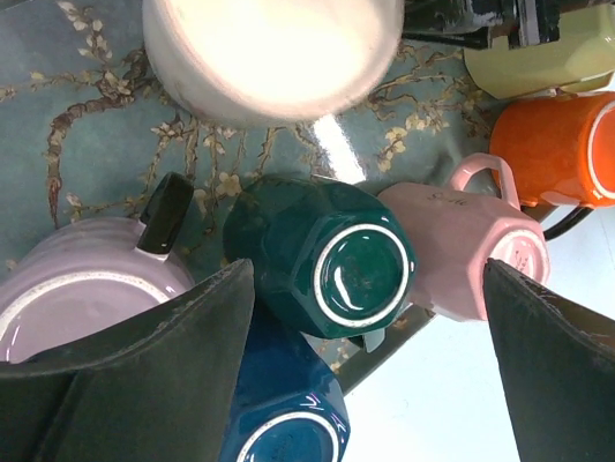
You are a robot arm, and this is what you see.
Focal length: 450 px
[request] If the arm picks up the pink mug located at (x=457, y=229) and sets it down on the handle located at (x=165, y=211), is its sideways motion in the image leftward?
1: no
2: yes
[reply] 2
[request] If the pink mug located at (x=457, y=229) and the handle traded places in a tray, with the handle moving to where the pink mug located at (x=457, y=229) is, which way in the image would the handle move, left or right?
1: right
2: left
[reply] 1
